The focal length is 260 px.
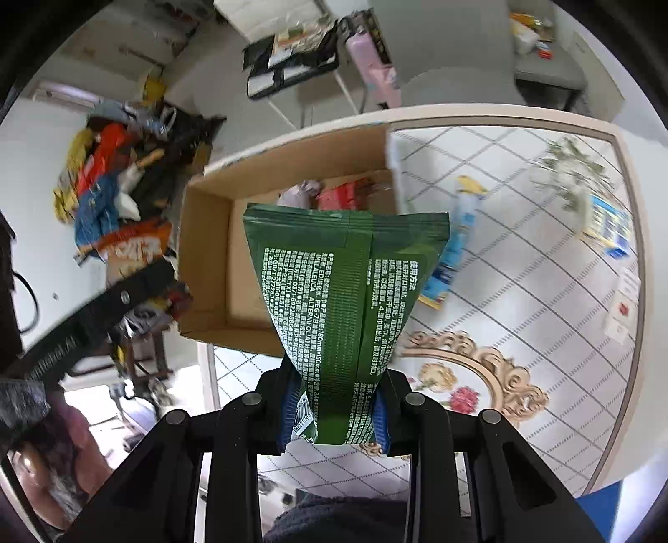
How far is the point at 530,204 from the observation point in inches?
10.09

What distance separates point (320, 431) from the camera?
10.0 centimetres

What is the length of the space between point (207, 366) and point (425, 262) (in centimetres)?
53.0

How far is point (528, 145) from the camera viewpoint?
25.0 cm

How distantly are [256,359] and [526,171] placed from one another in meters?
0.526

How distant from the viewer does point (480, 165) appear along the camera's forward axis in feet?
0.932

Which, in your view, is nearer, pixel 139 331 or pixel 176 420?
pixel 176 420

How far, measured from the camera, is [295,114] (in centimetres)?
124.3

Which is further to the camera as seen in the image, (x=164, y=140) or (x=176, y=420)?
(x=164, y=140)

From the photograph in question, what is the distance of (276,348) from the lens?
0.293 meters

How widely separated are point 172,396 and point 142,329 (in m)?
2.202

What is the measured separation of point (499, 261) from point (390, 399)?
0.284 meters

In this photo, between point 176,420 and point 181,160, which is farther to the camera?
point 181,160

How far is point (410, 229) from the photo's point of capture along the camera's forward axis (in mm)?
89

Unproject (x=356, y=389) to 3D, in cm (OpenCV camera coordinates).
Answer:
(0.9, 4.0, 9.1)

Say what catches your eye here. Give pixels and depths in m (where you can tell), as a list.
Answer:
- pale packet (303, 192): 0.349 m
- green pouch (347, 301): 0.085 m
- cloth (522, 272): 0.264 m
- red packet (347, 194): 0.317 m
- small blue box (610, 226)

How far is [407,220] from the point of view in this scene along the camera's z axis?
9.0cm

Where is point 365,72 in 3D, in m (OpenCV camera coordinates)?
(0.129, -0.809, 0.737)
